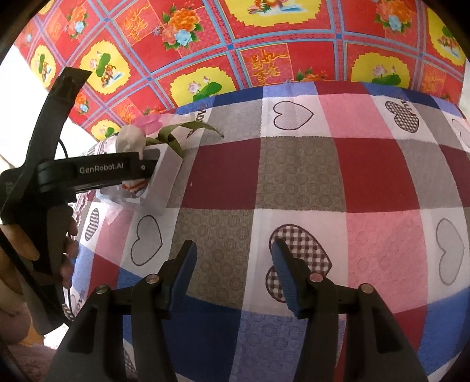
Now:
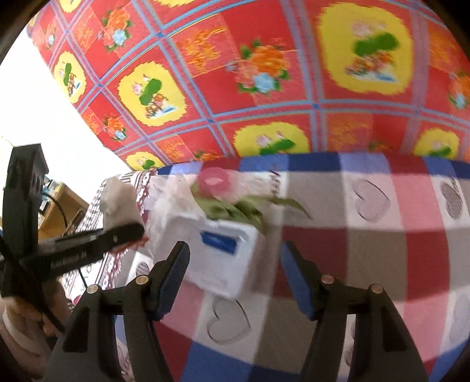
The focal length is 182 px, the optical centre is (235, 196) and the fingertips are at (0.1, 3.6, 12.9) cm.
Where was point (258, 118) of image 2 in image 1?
[185, 68]
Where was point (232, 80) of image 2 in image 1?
[159, 42]
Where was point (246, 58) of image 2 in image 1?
[167, 22]
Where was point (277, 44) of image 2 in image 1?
[188, 6]
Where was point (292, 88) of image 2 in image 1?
[206, 36]
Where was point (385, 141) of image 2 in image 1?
[312, 70]
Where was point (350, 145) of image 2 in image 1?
[274, 78]
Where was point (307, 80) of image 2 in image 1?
[217, 27]
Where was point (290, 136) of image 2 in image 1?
[215, 78]
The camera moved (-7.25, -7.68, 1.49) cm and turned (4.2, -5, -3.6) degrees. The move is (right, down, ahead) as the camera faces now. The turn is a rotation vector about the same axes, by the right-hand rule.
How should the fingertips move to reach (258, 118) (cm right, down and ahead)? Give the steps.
Same point in image 1: (185, 68)
Lens distortion: too large to triangulate
Depth ≈ 21.0 cm
Right of the camera ≈ 2.8 cm
Down from the camera ≈ -9.7 cm
Offset = (right, down, depth) - fingertips = (2.8, -9.7, 21.0) - (0.1, 3.6, 12.9) = (2.7, -13.3, 8.1) cm
Between the fingers? no
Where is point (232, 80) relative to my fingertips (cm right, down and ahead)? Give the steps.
Same point in image 1: (159, 42)
Lens distortion: too large to triangulate
Depth ≈ 17.2 cm
Right of the camera ≈ -0.4 cm
Down from the camera ≈ -12.8 cm
Offset = (right, down, depth) - fingertips = (-0.4, -12.8, 17.2) - (0.1, 3.6, 12.9) = (-0.5, -16.4, 4.3) cm
Between the fingers? no
